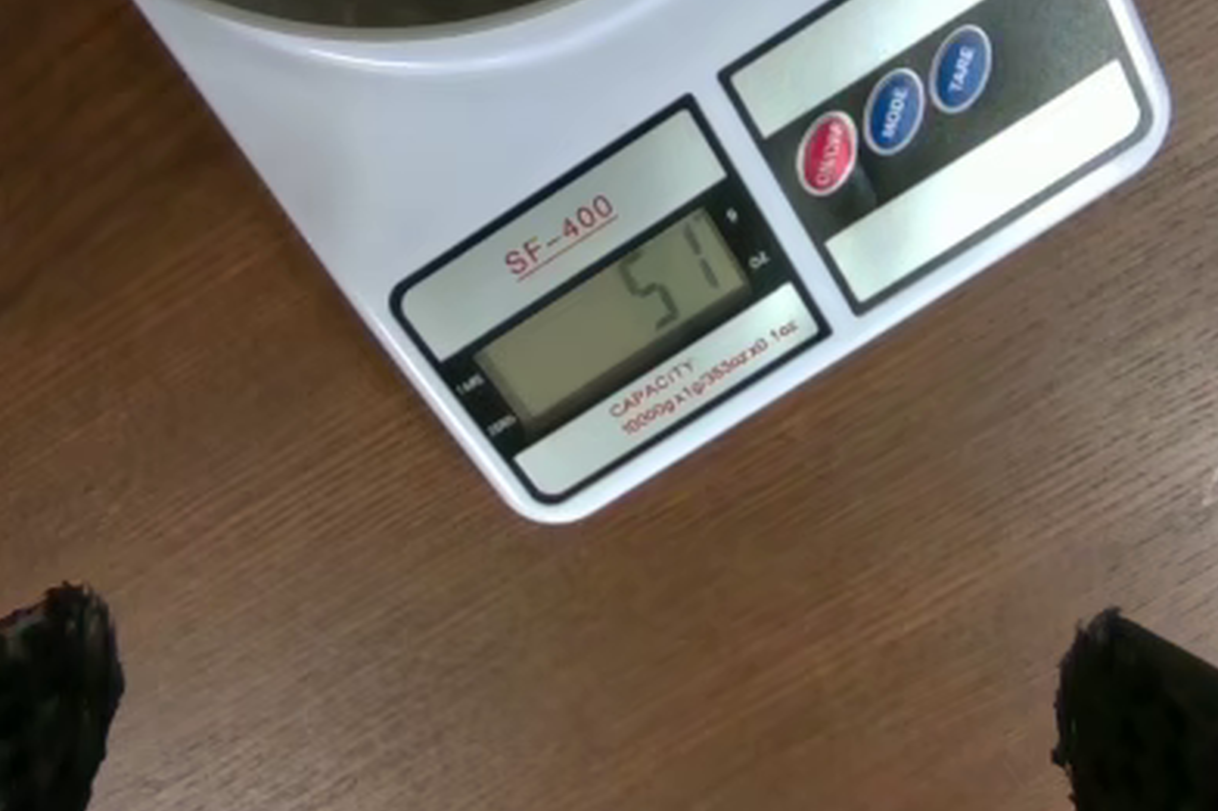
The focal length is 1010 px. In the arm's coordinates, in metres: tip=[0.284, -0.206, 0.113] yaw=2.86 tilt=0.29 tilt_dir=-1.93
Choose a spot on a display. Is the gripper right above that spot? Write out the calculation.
Display: pixel (638, 306)
Spot straight below the gripper: (591, 389)
Error right in the image ≈ 0.009 m
Error up in the image ≈ 0.017 m
Image right, in the arm's axes = (cos(yaw), sin(yaw)) = (cos(2.86), sin(2.86)) = (-0.961, 0.278)
Image up, in the arm's axes = (-sin(yaw), cos(yaw)) = (-0.278, -0.961)
Move = error right × image right + error up × image up = 0.009 × (-0.961, 0.278) + 0.017 × (-0.278, -0.961) = (-0.013, -0.014) m
Target = tip + move = (0.284, -0.206) + (-0.013, -0.014) = (0.271, -0.220) m
Distance to move = √((-0.013)² + (-0.014)²) = 0.019 m
Lined up (within 0.02 m)? 0.019 < 0.02, so yes
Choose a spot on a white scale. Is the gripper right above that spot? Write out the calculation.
White scale: pixel (638, 184)
Spot straight below the gripper: (591, 389)
Error right in the image ≈ 0.008 m
Error up in the image ≈ 0.040 m
Image right, in the arm's axes = (cos(yaw), sin(yaw)) = (cos(2.86), sin(2.86)) = (-0.961, 0.278)
Image up, in the arm's axes = (-sin(yaw), cos(yaw)) = (-0.278, -0.961)
Move = error right × image right + error up × image up = 0.008 × (-0.961, 0.278) + 0.040 × (-0.278, -0.961) = (-0.019, -0.036) m
Target = tip + move = (0.284, -0.206) + (-0.019, -0.036) = (0.265, -0.242) m
Distance to move = √((-0.019)² + (-0.036)²) = 0.041 m
Lined up (within 0.02 m)? 0.041 ≥ 0.02, so no
